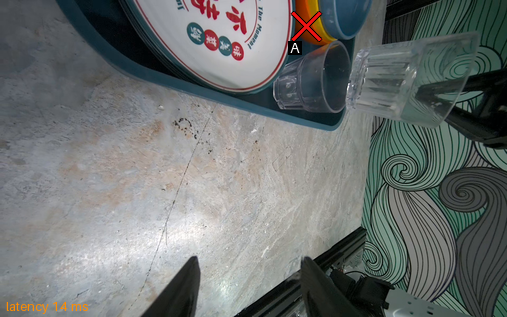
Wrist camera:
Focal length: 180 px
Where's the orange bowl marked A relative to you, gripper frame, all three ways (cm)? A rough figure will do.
Right by 8 cm, up by 14 cm and forward by 24 cm
